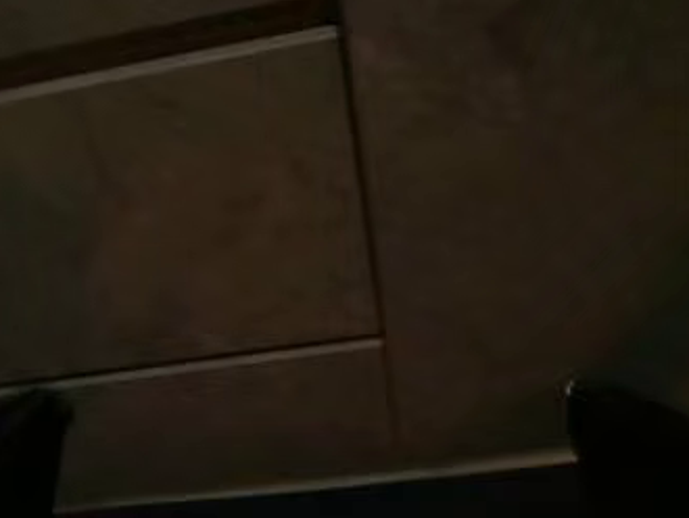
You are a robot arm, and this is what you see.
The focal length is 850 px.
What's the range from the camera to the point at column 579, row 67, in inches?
Depth: 12.2 in.
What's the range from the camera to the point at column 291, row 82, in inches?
Depth: 11.8 in.
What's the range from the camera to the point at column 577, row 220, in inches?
Depth: 15.3 in.
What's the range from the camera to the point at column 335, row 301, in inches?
Depth: 17.0 in.
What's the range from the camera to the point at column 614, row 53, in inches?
Depth: 12.1 in.
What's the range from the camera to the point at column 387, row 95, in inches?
Depth: 12.2 in.
